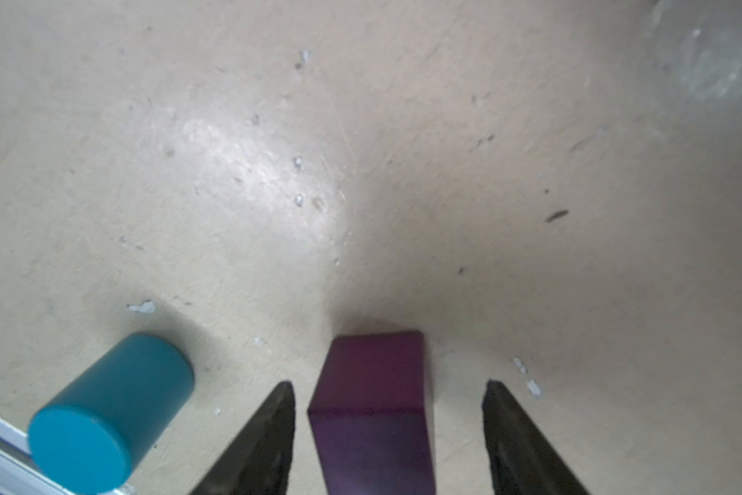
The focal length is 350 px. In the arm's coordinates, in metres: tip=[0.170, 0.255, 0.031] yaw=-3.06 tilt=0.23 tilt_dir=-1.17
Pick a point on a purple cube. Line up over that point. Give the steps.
Purple cube: pixel (370, 405)
Where the gripper would land: (392, 409)
Error right in the image ≈ -0.004 m
Error up in the image ≈ 0.006 m
Image right, in the arm's axes = (cos(yaw), sin(yaw)) = (cos(-3.06), sin(-3.06)) = (-0.997, -0.082)
Image up, in the arm's axes = (-sin(yaw), cos(yaw)) = (0.082, -0.997)
Move = error right × image right + error up × image up = -0.004 × (-0.997, -0.082) + 0.006 × (0.082, -0.997) = (0.004, -0.006) m
Goal = tip + move = (0.170, 0.255) + (0.004, -0.006) = (0.174, 0.249) m
Length of the move = √(0.004² + (-0.006)²) = 0.007 m
Lined up to begin with (within 0.02 m)? 0.007 < 0.02, so yes
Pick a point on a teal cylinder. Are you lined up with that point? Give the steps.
Teal cylinder: pixel (94, 429)
Where the gripper would land: (392, 409)
Error right in the image ≈ -0.080 m
Error up in the image ≈ -0.006 m
Image right, in the arm's axes = (cos(yaw), sin(yaw)) = (cos(-3.06), sin(-3.06)) = (-0.997, -0.082)
Image up, in the arm's axes = (-sin(yaw), cos(yaw)) = (0.082, -0.997)
Move = error right × image right + error up × image up = -0.080 × (-0.997, -0.082) + (-0.006) × (0.082, -0.997) = (0.079, 0.013) m
Goal = tip + move = (0.170, 0.255) + (0.079, 0.013) = (0.249, 0.268) m
Length of the move = √(0.079² + 0.013²) = 0.080 m
Lined up (within 0.02 m)? 0.080 ≥ 0.02, so no
